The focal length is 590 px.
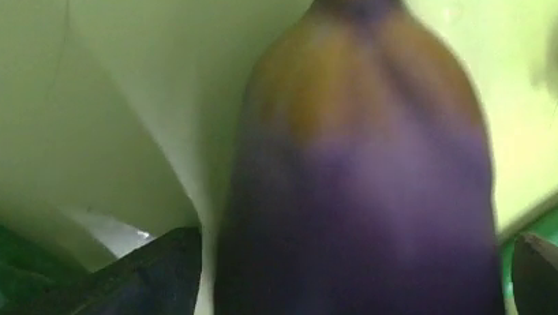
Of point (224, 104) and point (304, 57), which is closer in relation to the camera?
point (304, 57)

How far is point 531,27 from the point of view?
14.8 centimetres

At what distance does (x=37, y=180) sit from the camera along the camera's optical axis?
0.134 metres

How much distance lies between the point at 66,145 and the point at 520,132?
123 millimetres

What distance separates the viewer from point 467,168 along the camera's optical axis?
4.38 inches

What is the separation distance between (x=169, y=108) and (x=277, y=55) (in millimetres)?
28

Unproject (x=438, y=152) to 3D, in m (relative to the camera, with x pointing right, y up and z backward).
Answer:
(0.030, 0.001, -0.108)

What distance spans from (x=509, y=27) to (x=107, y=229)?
112 mm

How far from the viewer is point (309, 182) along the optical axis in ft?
0.354

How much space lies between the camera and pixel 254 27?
12.8cm

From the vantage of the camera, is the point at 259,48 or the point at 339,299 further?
the point at 259,48

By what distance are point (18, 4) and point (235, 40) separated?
4.0 cm

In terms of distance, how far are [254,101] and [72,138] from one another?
4.0 cm

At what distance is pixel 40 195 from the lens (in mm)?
136

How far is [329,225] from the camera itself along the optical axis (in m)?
0.106

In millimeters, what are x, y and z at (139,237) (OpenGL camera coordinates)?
(-33, -20, -151)

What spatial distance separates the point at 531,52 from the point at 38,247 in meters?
0.132

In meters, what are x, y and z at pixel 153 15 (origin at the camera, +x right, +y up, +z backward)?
(-0.024, 0.028, -0.121)

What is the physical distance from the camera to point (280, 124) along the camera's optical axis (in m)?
0.112

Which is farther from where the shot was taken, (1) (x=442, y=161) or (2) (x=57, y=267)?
(2) (x=57, y=267)

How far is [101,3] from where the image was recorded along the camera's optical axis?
0.117 metres
